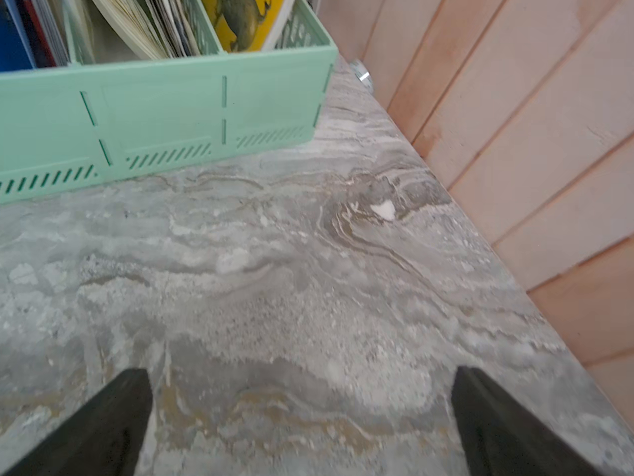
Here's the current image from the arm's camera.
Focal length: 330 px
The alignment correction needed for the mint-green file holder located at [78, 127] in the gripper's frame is 5.4 in to the left and 1.3 in up.
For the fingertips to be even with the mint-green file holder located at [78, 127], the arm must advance 5.2 in.
